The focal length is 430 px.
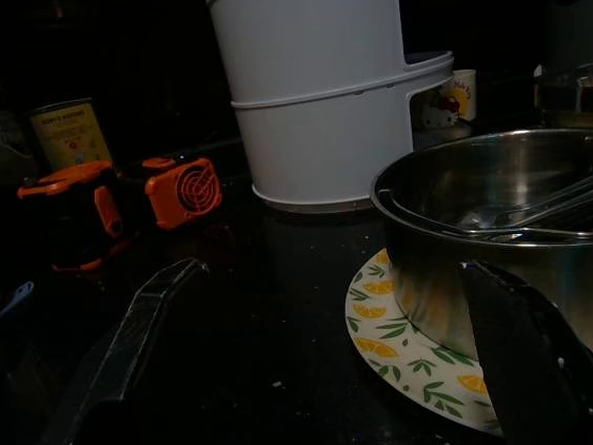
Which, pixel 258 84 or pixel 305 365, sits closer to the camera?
pixel 305 365

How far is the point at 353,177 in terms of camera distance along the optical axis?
15.30 inches

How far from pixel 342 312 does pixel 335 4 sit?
238mm

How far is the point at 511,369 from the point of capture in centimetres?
8.0

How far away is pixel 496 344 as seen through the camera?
87 mm

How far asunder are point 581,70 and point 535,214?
307 mm

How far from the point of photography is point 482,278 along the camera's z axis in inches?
3.75

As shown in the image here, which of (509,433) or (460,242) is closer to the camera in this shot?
(509,433)

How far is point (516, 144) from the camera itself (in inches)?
10.11

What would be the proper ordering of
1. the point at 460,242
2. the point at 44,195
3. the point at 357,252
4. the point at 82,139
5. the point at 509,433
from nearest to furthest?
the point at 509,433 → the point at 460,242 → the point at 357,252 → the point at 44,195 → the point at 82,139

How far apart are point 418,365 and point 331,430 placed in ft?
0.162

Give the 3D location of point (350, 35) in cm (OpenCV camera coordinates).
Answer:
(4.3, -15.0, 34.5)

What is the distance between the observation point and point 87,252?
406mm

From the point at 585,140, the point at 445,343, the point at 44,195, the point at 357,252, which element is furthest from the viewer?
the point at 44,195

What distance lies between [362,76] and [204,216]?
8.73 inches

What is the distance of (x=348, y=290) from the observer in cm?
28.1

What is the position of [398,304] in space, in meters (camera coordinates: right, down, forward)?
(0.057, 0.045, 0.239)

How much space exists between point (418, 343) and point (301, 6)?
0.891 feet

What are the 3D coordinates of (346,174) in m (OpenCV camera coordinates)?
(0.045, -0.044, 0.389)

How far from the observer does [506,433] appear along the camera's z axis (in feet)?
0.268

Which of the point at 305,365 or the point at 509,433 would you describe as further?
the point at 305,365

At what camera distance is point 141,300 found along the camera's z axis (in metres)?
0.083

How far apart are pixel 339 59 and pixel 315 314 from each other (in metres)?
0.211
